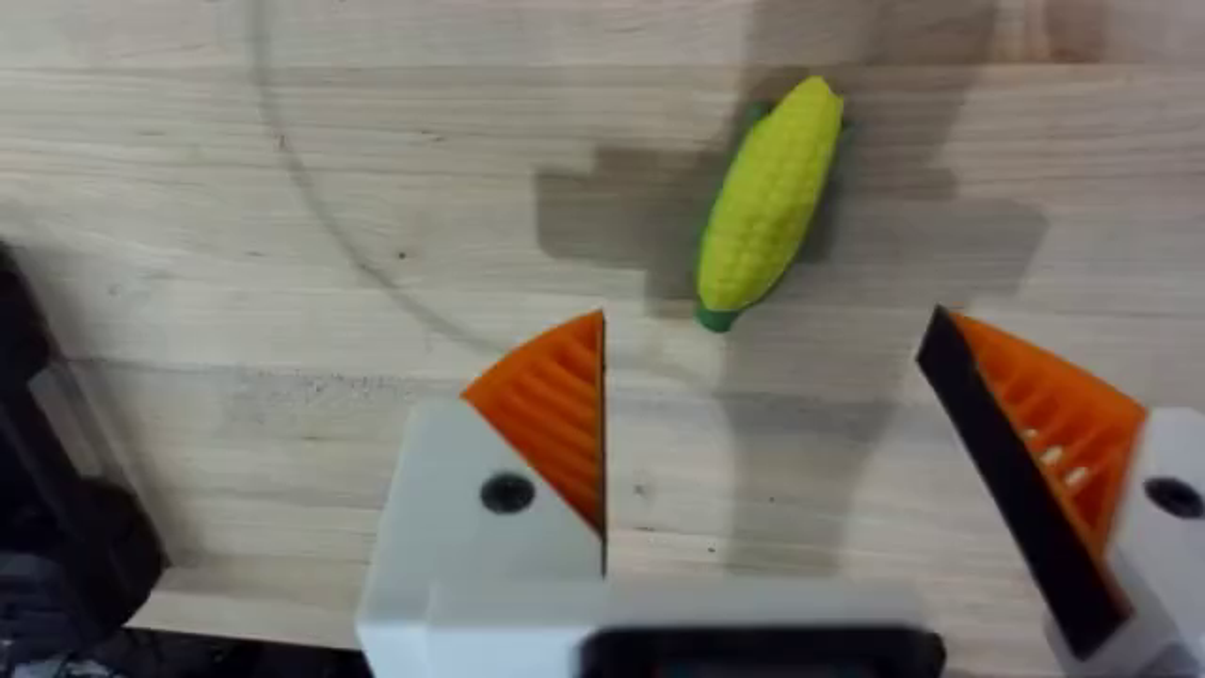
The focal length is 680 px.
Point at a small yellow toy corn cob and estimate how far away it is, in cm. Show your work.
Position in the image: (767, 194)
Edges: (711, 330), (821, 77)
Span in pixels = sqrt((821 - 711)**2 + (330 - 77)**2) = 276 px
Actual span ~ 9.2 cm
Depth = focal length * actual span / span in pixels = 680 * 9.2 / 276 = 22.7 cm
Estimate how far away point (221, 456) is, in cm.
36.3
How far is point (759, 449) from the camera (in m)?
0.314
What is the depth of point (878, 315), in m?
0.282
